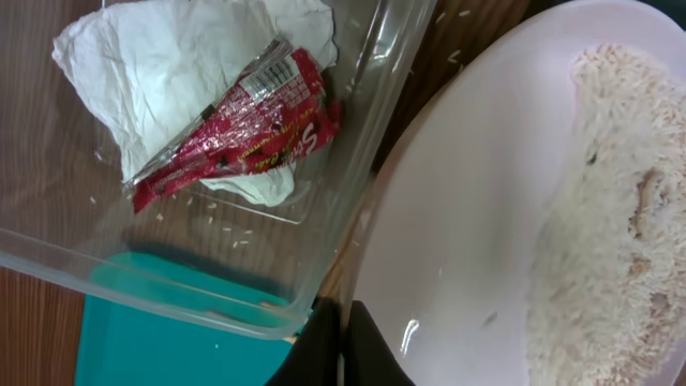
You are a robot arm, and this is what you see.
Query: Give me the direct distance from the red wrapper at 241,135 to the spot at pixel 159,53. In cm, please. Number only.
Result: 6.7
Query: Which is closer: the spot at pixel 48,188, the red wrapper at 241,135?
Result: red wrapper at 241,135
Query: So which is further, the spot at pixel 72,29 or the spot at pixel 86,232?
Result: spot at pixel 86,232
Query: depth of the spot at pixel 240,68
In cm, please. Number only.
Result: 19.8
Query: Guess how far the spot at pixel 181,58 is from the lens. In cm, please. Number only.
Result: 19.9
